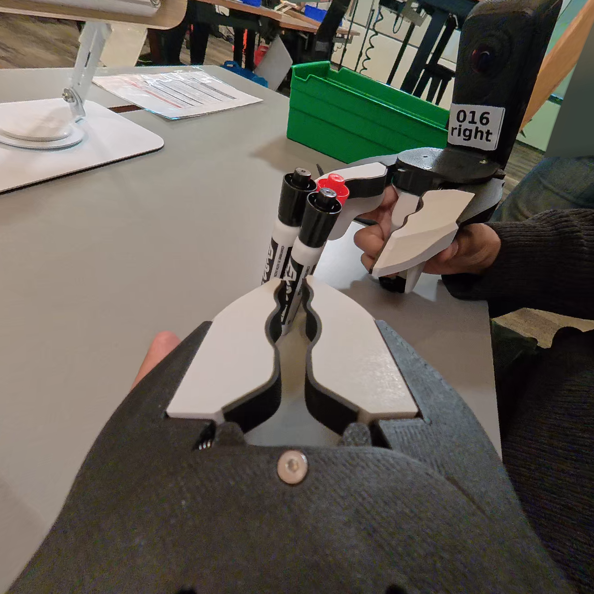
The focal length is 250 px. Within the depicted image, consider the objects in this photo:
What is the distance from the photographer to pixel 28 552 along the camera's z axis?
0.349 feet

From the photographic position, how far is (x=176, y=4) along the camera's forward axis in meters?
0.27

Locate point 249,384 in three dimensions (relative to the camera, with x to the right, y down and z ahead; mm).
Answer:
(-14, 25, 71)

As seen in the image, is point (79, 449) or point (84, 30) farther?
point (84, 30)

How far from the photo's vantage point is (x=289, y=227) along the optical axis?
5.59 inches

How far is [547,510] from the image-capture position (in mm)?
173

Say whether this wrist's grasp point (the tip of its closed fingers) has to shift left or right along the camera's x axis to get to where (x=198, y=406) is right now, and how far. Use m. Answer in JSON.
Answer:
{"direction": "left", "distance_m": 0.024}

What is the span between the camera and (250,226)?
283mm

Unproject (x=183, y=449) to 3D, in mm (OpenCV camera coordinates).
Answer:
(-26, 35, 56)

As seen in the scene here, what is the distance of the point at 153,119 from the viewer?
0.39 m

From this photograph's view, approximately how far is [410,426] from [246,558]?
4.3 cm

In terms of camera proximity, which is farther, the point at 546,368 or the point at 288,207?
the point at 546,368

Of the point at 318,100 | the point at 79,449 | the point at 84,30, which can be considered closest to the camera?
the point at 79,449

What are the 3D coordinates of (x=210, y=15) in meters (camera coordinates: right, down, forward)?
(-0.611, -1.992, 1.760)

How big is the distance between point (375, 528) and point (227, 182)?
0.36 meters

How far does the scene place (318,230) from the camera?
12.6 centimetres

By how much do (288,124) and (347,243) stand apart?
0.30 m

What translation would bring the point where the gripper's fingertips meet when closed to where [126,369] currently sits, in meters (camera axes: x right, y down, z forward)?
(-0.108, 0.056, 0.016)

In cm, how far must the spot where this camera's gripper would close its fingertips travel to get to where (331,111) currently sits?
41.0

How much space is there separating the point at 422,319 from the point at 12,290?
13.34 inches

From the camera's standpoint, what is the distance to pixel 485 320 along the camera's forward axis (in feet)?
0.92

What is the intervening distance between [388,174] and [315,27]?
356.1 cm

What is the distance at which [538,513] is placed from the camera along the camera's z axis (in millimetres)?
175

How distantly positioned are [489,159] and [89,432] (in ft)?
1.04

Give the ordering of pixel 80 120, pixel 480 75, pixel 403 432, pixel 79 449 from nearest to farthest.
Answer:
1. pixel 403 432
2. pixel 79 449
3. pixel 480 75
4. pixel 80 120

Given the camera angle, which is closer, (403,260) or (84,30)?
(403,260)

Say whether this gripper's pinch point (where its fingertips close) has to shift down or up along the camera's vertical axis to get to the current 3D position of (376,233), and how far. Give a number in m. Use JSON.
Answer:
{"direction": "up", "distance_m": 0.052}
